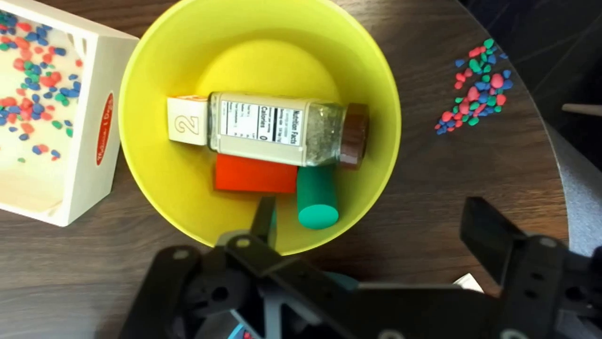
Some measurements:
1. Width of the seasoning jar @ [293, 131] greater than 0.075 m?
No.
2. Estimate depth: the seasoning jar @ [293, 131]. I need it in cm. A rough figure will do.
22
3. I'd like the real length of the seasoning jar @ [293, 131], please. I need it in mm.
108
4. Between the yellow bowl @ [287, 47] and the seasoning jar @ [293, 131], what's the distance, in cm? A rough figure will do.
8
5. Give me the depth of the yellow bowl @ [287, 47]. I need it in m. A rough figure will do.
0.26
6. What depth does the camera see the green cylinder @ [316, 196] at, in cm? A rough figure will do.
24
